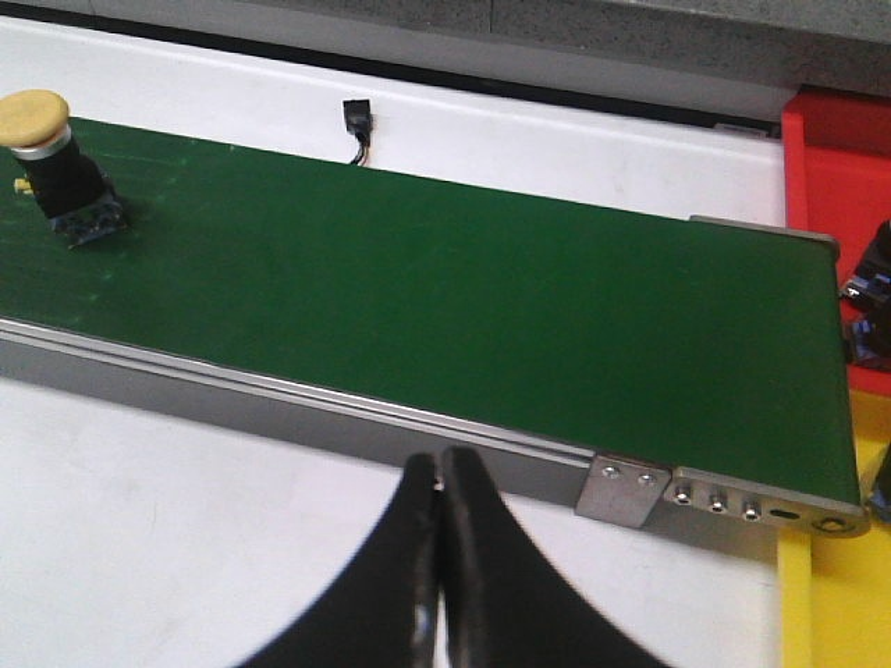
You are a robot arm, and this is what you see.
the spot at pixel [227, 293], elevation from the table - 6.9 cm
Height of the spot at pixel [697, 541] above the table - 0.0 cm
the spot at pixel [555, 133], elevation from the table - 0.0 cm
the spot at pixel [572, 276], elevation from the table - 6.7 cm
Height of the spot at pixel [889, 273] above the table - 3.3 cm
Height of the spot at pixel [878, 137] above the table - 1.8 cm
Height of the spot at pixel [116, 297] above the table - 7.0 cm
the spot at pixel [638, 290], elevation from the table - 6.6 cm
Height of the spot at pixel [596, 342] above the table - 6.7 cm
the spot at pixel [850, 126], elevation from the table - 2.3 cm
